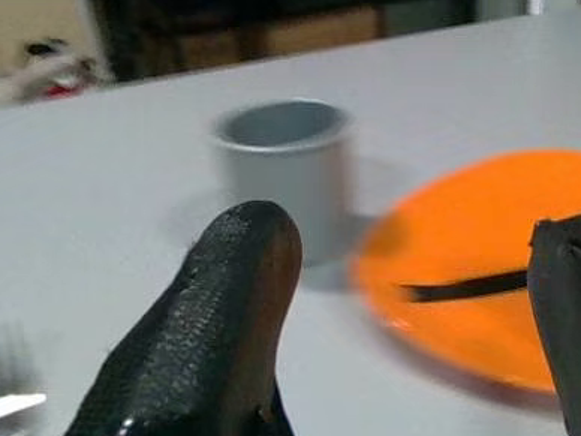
Prompt: What depth would a depth sensor at the camera report for the spot at pixel (201,313), in centimetres? Round it.
Response: roughly 7cm

Prompt: What depth does the camera see the spot at pixel (343,195) at, in centimetres? Round it.
Response: roughly 35cm

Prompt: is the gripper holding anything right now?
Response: Nothing that I can see

Prompt: how far is it the spot at pixel (381,376) to the grey cup near (282,161)
(in centimetres) Round it.
Response: roughly 12cm

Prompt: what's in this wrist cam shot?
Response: A blurry view of a pale tabletop with a grey cup and an orange plate, with dark gripper fingers in the foreground and what looks like part of a fork at the lower left.

Prompt: Estimate the distance from the camera to the grey cup near (282,161). (in centimetres) Round it.
Response: roughly 33cm

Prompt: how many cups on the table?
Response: Just one

